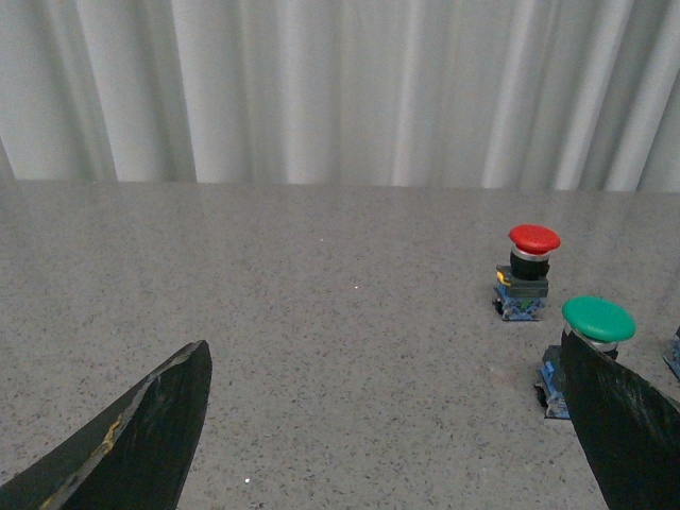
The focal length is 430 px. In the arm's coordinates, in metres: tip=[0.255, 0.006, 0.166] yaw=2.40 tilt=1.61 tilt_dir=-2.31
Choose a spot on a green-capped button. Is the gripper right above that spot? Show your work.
Green-capped button: at (597, 320)
Spot straight below the gripper: below the picture
Offset right in the picture ~ 0.142 m
Offset up in the picture ~ 0.120 m
Picture right, in the arm's axes = (cos(yaw), sin(yaw)) = (cos(2.40), sin(2.40)) = (-0.737, 0.675)
Picture up, in the arm's axes = (-sin(yaw), cos(yaw)) = (-0.675, -0.737)
Move = offset right * picture right + offset up * picture up = 0.142 * (-0.737, 0.675) + 0.120 * (-0.675, -0.737) = (-0.186, 0.007) m
Target = tip + move = (0.255, 0.006) + (-0.186, 0.007) = (0.069, 0.013) m
Length of the move = sqrt((-0.186)**2 + 0.007**2) = 0.186 m
Lined up (within 0.02 m)? 0.186 >= 0.02, so no
